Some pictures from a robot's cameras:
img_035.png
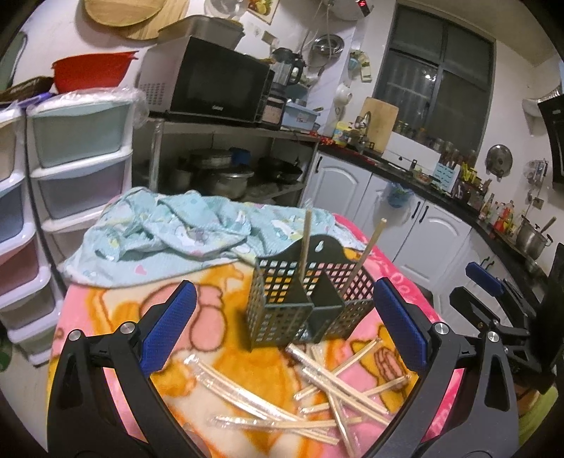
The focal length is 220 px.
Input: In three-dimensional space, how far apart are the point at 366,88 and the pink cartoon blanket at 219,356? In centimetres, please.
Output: 213.1 centimetres
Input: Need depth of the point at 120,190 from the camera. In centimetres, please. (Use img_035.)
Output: 54.2 centimetres
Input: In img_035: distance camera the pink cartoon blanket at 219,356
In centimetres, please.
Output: 24.9 centimetres
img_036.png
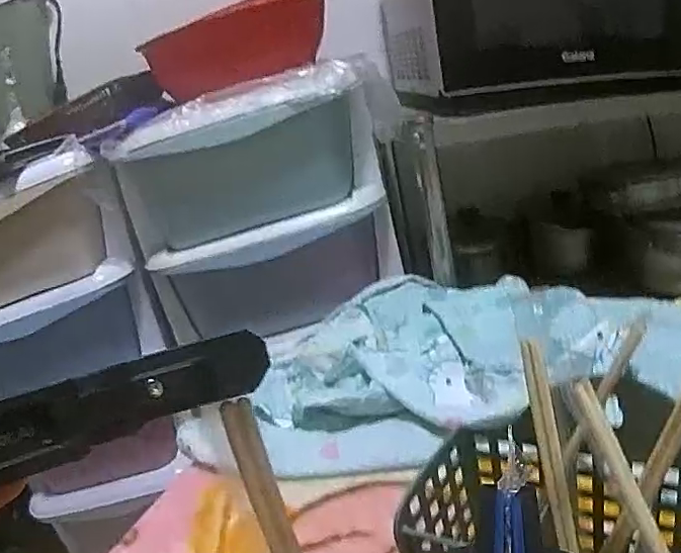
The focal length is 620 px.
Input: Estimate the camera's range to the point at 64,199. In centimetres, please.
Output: 78.3 centimetres
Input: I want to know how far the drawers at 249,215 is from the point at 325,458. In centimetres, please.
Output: 38.8 centimetres
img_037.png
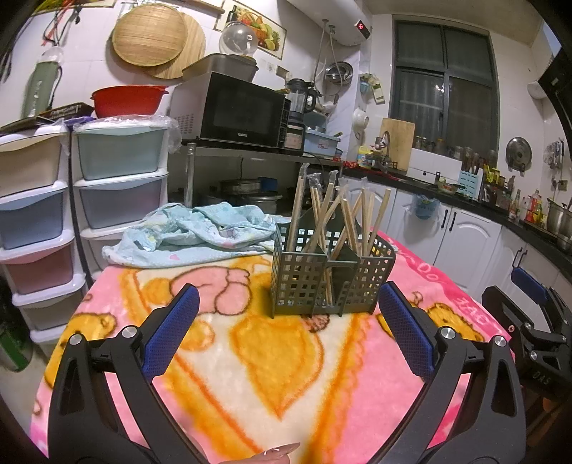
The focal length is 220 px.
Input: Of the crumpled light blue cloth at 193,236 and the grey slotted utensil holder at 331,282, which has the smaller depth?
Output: the grey slotted utensil holder
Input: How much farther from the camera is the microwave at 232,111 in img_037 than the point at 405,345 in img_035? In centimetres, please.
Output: 65.2 centimetres
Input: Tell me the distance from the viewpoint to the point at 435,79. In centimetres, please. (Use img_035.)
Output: 131.0 centimetres
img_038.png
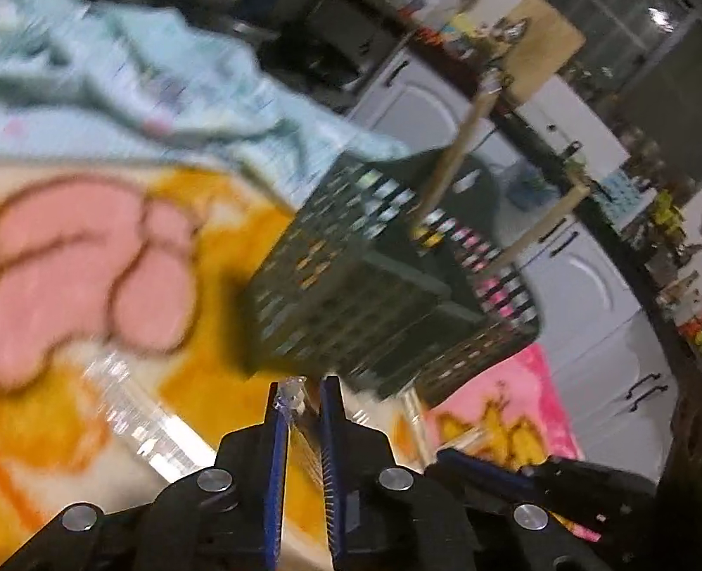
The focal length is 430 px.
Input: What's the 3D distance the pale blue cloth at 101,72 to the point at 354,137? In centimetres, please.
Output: 39.7 centimetres
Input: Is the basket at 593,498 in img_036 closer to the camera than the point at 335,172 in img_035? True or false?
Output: true
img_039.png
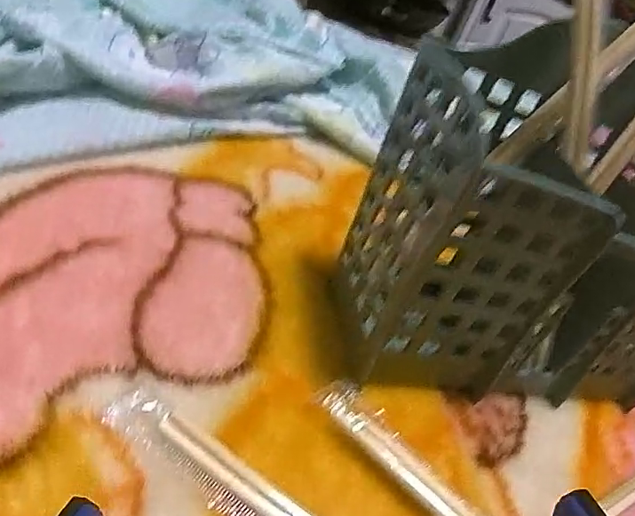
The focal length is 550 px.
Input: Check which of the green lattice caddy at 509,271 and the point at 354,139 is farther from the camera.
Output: the point at 354,139
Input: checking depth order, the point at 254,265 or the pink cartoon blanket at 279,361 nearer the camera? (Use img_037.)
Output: the pink cartoon blanket at 279,361
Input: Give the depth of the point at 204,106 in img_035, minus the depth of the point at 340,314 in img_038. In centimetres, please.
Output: 37.5 centimetres
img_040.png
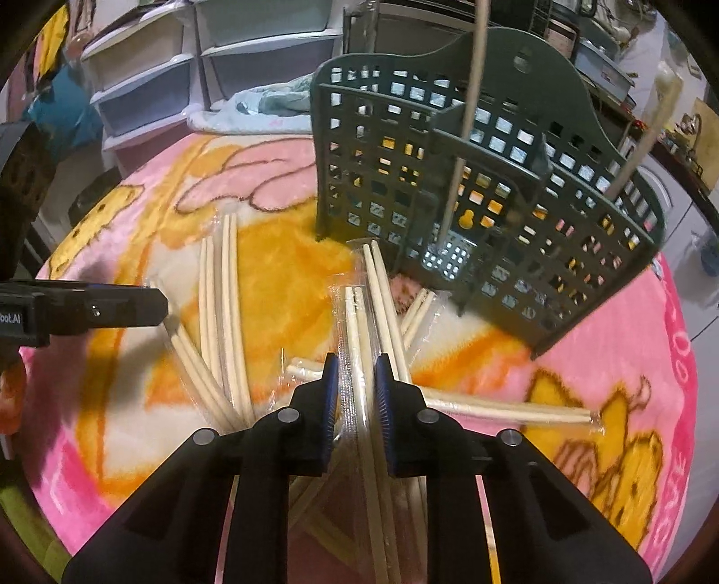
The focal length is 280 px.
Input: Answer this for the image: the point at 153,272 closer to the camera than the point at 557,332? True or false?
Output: false
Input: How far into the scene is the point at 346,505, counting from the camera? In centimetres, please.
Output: 9.6 centimetres
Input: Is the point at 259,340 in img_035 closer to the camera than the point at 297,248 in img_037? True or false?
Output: true
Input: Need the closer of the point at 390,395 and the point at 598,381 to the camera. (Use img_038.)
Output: the point at 390,395
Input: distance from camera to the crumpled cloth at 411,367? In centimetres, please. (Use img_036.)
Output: 55.6 centimetres
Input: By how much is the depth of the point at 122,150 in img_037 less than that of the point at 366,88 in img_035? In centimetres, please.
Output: 110.2 centimetres
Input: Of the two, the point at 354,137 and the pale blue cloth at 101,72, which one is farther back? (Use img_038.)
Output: the point at 354,137
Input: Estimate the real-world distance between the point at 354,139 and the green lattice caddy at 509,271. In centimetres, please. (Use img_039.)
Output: 18.6 centimetres
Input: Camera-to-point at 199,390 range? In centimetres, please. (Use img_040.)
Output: 11.8 centimetres
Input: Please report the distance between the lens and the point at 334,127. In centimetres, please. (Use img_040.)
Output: 12.3 centimetres
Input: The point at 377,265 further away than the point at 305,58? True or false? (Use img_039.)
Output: false
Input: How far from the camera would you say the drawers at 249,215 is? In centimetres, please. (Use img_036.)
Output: 81.0 centimetres
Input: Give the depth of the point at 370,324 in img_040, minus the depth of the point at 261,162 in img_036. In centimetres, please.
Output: -63.8 centimetres
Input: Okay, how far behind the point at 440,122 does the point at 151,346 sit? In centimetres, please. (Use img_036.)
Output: 17.6 centimetres
